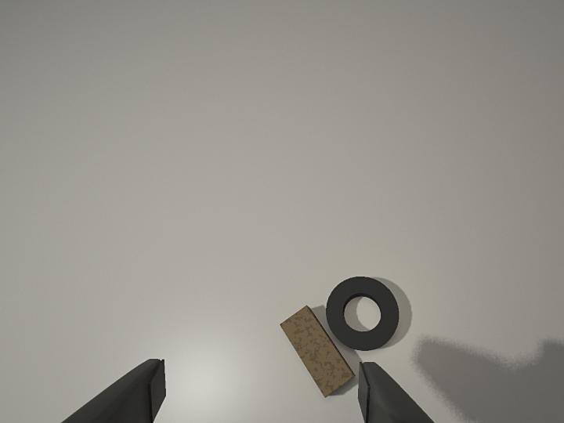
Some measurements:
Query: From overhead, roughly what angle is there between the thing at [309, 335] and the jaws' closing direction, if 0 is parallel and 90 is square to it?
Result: about 56°
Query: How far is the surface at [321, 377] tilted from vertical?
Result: about 90°
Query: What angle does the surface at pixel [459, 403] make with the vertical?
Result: about 90°
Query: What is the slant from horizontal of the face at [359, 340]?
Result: about 0°
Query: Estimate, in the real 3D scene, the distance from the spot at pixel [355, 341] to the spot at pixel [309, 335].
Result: about 4 centimeters
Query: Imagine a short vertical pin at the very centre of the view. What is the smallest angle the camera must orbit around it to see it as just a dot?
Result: about 25°
